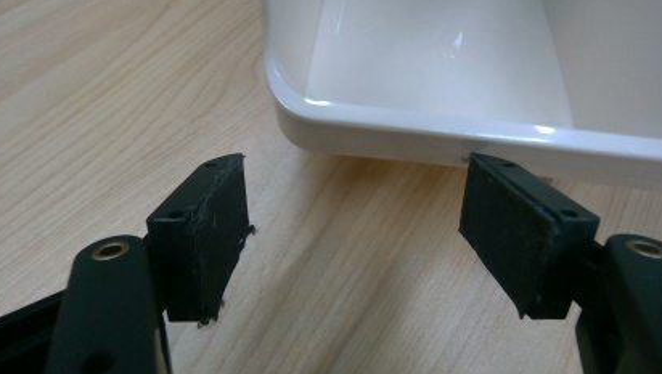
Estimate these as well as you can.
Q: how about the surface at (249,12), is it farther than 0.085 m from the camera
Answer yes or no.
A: yes
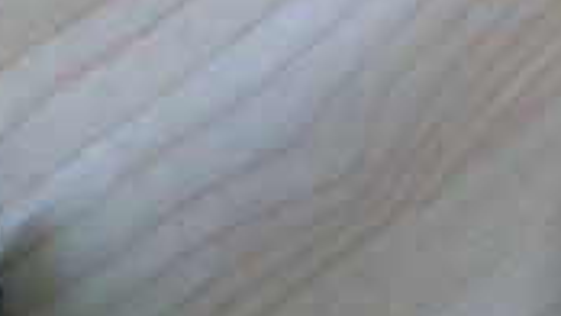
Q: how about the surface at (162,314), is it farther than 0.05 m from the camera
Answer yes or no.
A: yes
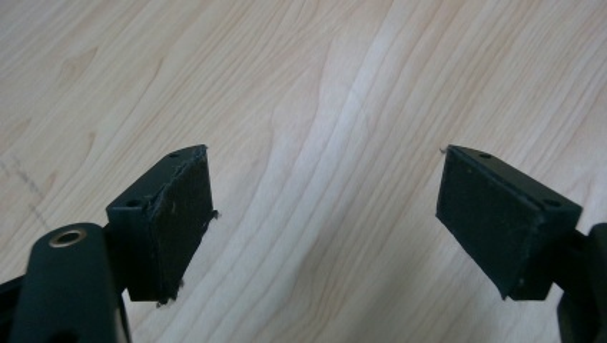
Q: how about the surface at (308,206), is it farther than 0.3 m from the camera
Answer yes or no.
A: no
